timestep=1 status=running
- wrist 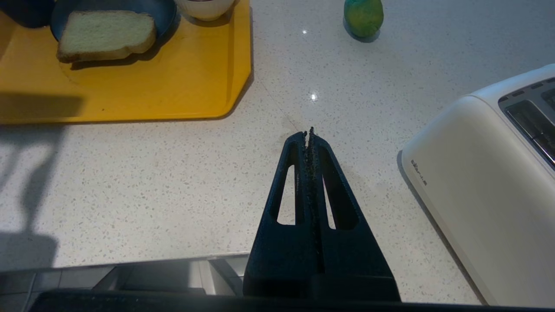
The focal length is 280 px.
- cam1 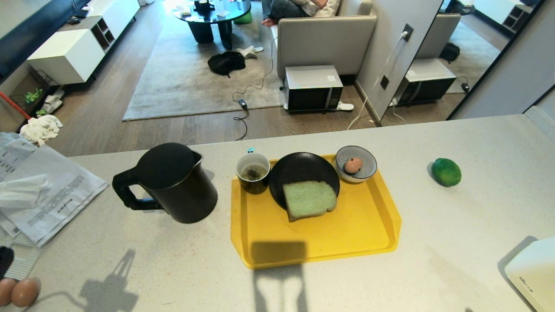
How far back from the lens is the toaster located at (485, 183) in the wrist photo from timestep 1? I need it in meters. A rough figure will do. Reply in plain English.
The toaster located at (485, 183) in the wrist photo from timestep 1 is at a depth of 0.26 m.
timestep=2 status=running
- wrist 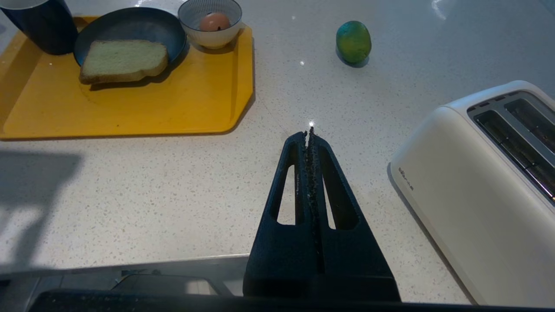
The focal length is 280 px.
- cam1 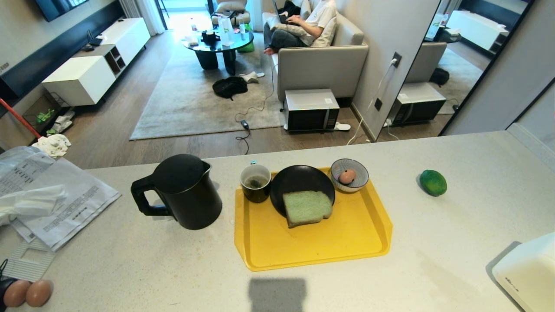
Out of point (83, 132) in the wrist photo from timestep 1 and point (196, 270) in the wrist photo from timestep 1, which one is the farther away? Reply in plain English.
Between point (83, 132) in the wrist photo from timestep 1 and point (196, 270) in the wrist photo from timestep 1, the more distant from the lens is point (83, 132) in the wrist photo from timestep 1.
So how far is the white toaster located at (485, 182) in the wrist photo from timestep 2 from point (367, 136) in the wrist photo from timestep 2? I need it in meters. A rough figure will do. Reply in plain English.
The straight-line distance between the white toaster located at (485, 182) in the wrist photo from timestep 2 and point (367, 136) in the wrist photo from timestep 2 is 0.21 m.
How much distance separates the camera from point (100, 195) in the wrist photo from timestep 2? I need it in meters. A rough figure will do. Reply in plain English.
The distance between the lens and point (100, 195) in the wrist photo from timestep 2 is 0.39 m.
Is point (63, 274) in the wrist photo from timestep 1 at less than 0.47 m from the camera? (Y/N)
Y
